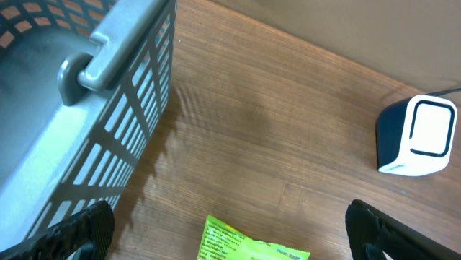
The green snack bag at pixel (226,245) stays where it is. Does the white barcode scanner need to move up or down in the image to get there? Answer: down
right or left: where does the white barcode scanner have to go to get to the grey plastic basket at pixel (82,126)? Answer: left
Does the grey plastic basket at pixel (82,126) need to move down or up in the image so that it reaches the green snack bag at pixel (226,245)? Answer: down
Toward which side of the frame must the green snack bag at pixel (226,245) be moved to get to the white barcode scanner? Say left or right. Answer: right
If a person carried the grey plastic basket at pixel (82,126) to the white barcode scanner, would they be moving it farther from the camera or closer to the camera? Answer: farther
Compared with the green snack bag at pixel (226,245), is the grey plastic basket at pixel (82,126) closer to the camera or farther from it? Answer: closer
